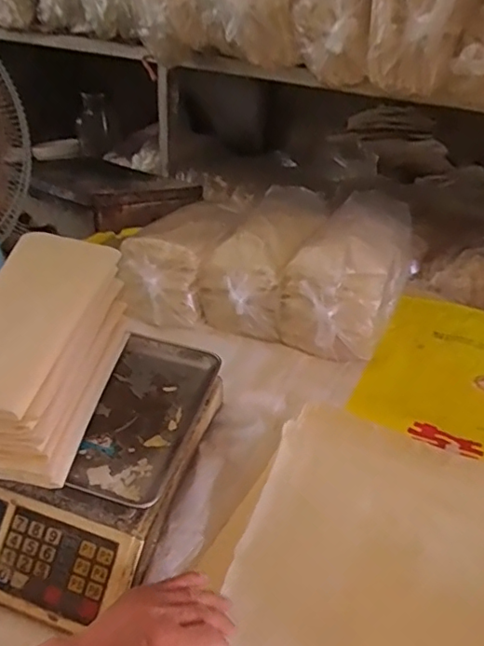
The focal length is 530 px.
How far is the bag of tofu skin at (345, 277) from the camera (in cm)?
78.7
